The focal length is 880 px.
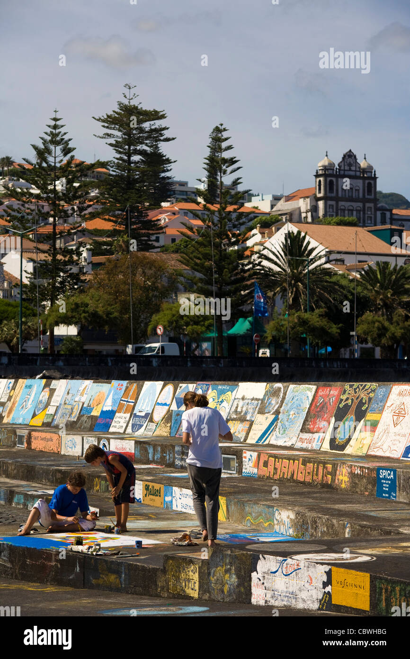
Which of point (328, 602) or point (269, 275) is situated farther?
point (269, 275)

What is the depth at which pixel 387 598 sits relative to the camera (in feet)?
18.9

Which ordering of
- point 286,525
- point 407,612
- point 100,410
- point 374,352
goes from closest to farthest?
1. point 407,612
2. point 286,525
3. point 100,410
4. point 374,352

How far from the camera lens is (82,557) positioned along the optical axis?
25.8 ft

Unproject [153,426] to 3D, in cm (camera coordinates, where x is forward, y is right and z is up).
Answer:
(1783, -105, -195)

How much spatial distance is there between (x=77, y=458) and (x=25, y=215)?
50724 mm

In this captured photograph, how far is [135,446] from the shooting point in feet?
52.1

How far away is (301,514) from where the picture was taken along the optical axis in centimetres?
977

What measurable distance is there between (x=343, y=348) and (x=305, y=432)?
187 ft

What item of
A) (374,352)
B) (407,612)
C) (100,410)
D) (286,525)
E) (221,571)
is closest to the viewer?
(407,612)

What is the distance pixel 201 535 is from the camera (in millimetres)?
9008

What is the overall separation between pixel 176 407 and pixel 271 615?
11310mm

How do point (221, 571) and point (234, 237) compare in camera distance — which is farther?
point (234, 237)

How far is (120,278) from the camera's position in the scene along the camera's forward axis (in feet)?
210

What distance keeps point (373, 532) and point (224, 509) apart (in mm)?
3084

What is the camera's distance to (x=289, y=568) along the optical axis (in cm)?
648

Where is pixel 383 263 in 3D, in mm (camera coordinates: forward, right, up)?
(71125, 14390, 5280)

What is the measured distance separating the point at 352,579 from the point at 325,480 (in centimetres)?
610

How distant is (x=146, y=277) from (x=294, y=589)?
196 ft

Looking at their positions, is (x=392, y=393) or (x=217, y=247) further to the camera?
(x=217, y=247)

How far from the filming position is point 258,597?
668 cm

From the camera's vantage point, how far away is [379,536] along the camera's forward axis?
323 inches

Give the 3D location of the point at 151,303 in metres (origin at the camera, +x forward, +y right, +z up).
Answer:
(65.44, -3.95, 1.91)
